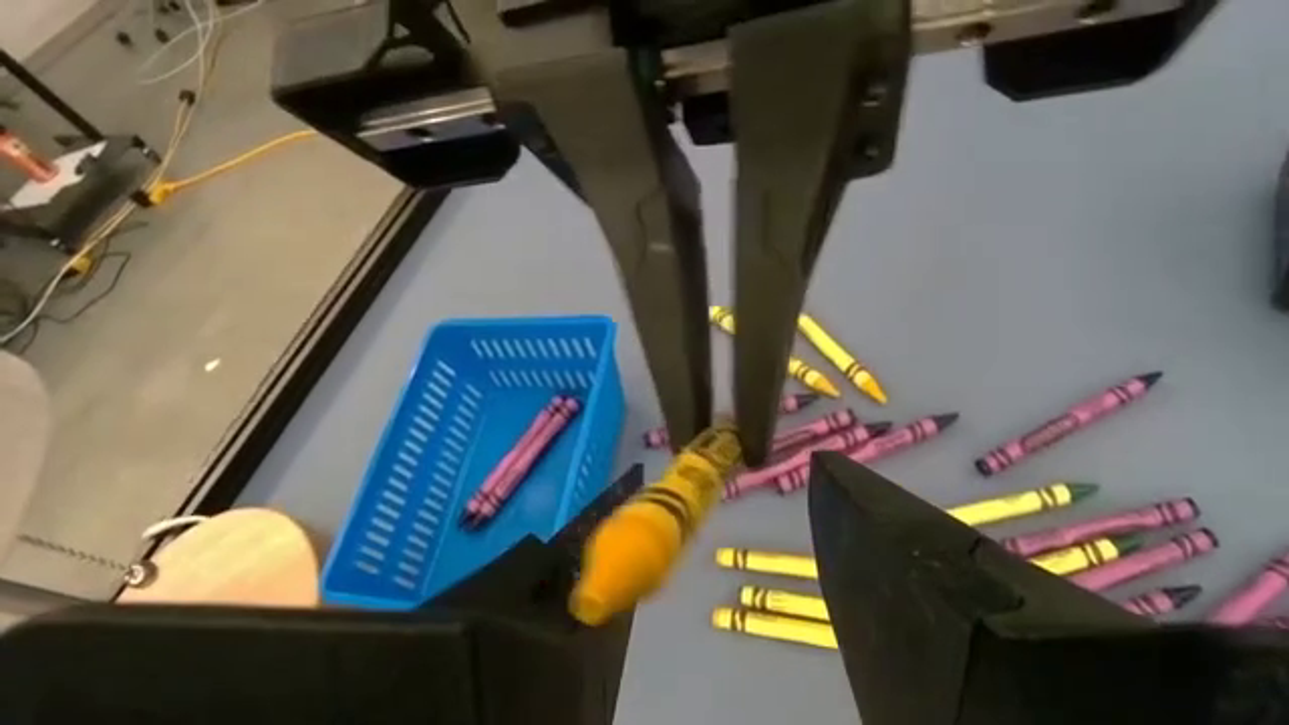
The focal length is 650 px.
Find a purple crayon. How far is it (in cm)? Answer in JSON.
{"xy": [1098, 405], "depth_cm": 28.5}
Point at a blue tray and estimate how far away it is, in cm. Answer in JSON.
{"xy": [498, 363], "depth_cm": 37.2}
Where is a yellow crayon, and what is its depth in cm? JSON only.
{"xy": [812, 379], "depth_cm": 33.5}
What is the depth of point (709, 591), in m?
0.296
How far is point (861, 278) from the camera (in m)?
0.366
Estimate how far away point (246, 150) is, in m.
2.504
